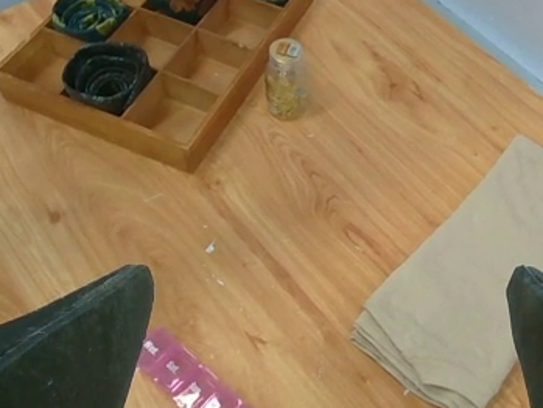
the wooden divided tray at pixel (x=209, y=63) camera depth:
79 centimeters
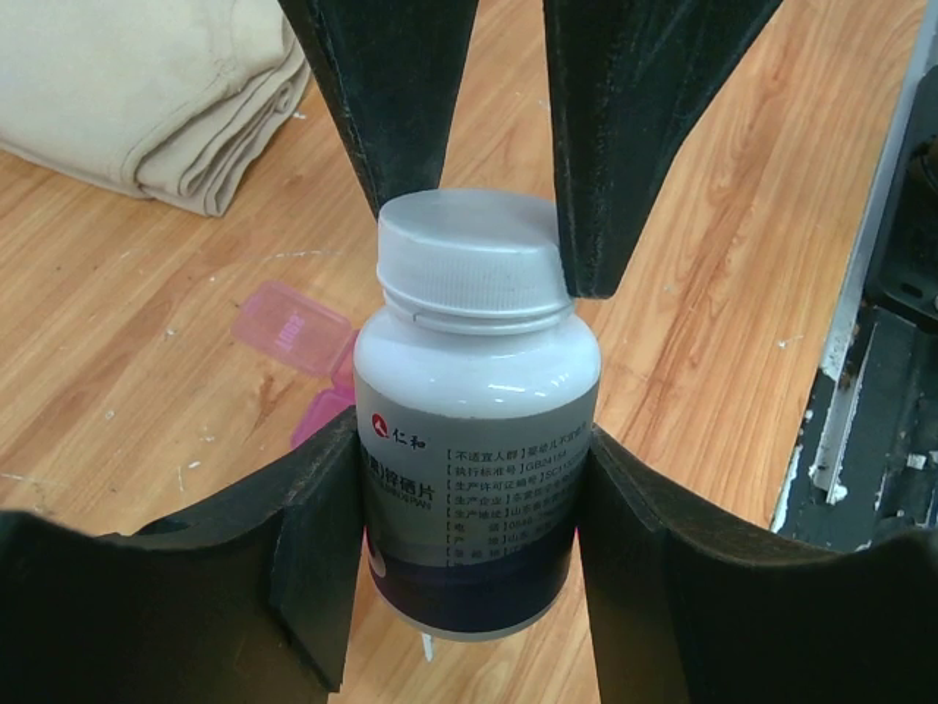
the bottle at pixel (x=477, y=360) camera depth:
10 centimeters
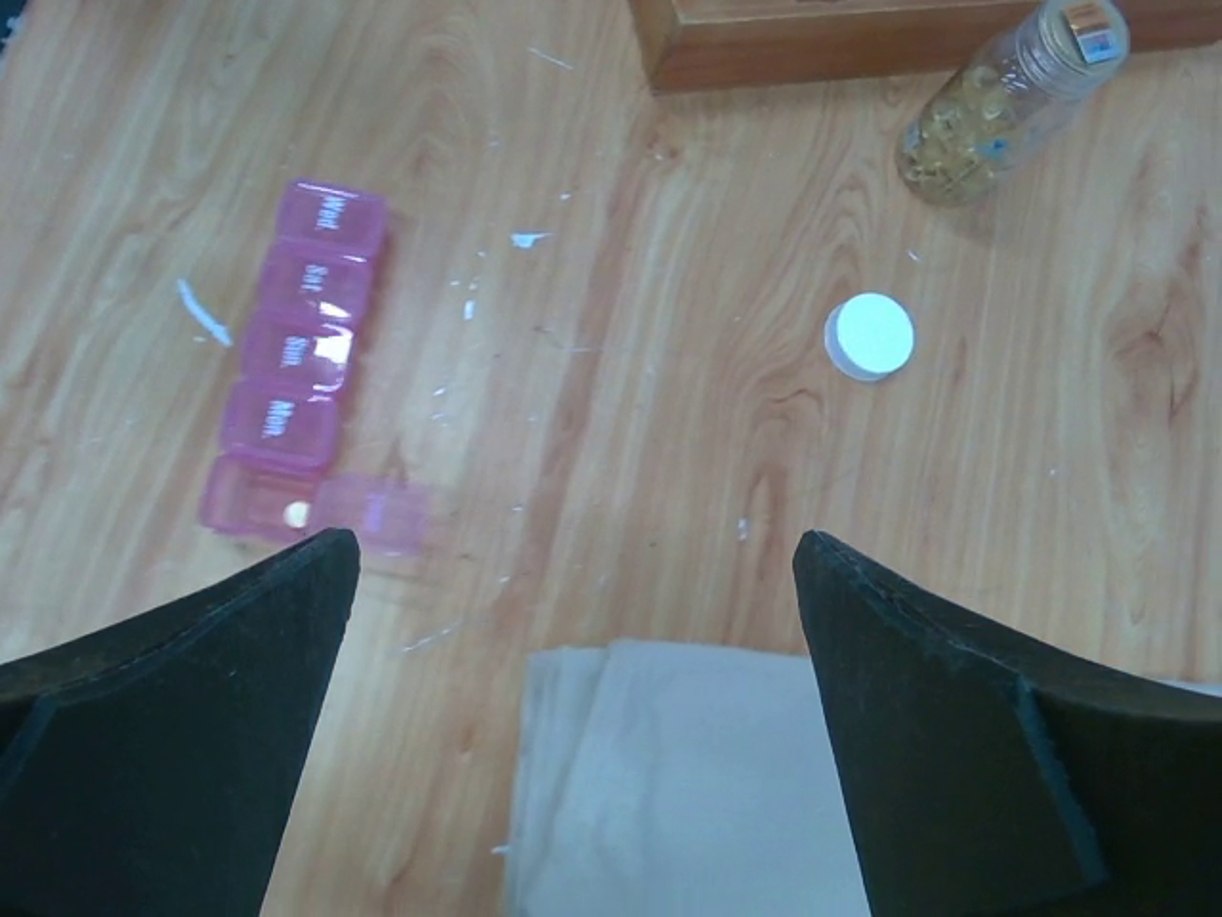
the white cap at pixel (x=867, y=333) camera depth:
34 centimeters
